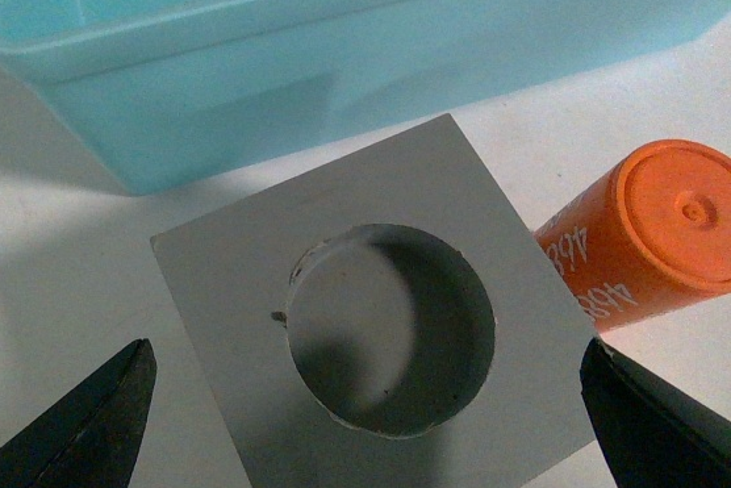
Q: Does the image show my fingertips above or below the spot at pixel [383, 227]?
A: below
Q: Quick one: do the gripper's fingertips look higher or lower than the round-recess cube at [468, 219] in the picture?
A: lower
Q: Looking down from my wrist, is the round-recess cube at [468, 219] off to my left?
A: no
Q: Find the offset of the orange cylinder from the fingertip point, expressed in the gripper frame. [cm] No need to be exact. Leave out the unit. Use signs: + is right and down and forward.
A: (+8, +0, +4)
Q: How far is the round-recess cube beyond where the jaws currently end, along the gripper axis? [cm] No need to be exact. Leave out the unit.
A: 4
